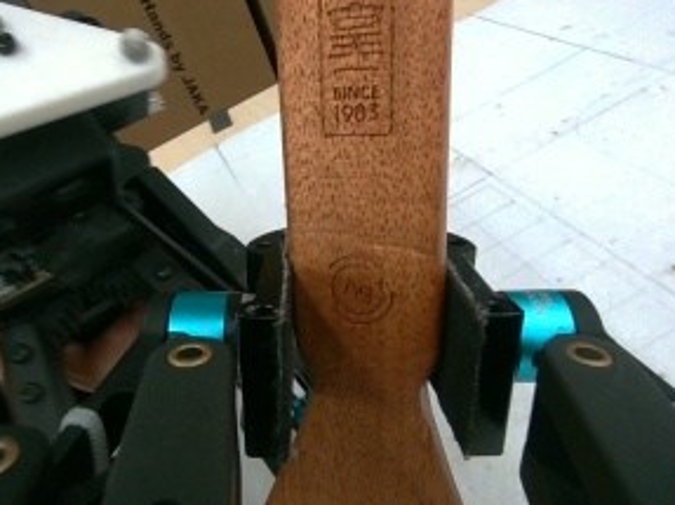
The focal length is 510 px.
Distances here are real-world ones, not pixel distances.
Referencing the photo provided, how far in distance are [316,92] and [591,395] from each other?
0.199 feet

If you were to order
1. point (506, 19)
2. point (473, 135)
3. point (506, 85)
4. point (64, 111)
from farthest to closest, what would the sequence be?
point (506, 19) > point (506, 85) > point (473, 135) > point (64, 111)

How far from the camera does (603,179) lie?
0.867 feet

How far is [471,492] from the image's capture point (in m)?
0.18

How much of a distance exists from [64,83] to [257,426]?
89 mm

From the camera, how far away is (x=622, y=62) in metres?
0.33

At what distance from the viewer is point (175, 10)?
65.41 inches

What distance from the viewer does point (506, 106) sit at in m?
0.34

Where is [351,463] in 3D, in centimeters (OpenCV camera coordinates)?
(0.2, 3.3, 7.9)

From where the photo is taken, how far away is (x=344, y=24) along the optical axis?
0.08m

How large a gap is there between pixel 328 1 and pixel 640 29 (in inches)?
14.07

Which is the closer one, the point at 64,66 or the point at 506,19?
the point at 64,66

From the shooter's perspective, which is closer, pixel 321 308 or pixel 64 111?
pixel 321 308

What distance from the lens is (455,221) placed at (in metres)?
0.27

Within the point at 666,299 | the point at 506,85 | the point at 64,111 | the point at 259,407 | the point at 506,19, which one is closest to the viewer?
the point at 259,407

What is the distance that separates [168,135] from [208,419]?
6.502 ft

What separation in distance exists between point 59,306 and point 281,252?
0.277 feet

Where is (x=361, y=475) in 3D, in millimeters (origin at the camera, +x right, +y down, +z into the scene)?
(3, 34, 79)

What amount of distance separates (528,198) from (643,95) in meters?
0.10

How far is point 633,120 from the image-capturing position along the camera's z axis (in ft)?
0.95

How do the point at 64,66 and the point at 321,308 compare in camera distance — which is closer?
the point at 321,308

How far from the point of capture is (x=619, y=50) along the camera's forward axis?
344 mm

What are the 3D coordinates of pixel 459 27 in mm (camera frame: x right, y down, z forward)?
(104, -195, 446)
